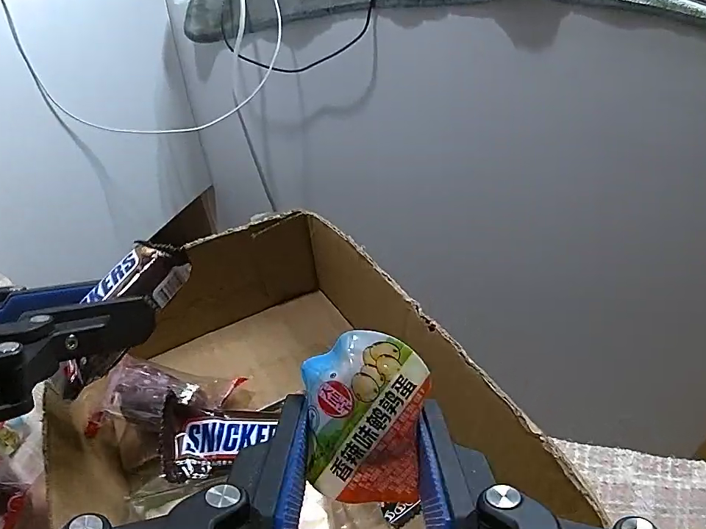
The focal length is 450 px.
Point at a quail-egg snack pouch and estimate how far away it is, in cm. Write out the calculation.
Location: (368, 387)
Edge pixels: (365, 330), (365, 501)
Size in the image = 501 - 330 = 171 px
Physical size ≈ 4.3 cm
Distance = focal length * physical size / size in the image = 450 * 4.3 / 171 = 11.3 cm
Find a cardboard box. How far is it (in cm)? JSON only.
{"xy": [273, 287], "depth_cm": 28.7}
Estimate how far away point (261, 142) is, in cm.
63.6
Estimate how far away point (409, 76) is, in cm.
48.8
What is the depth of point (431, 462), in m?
0.09
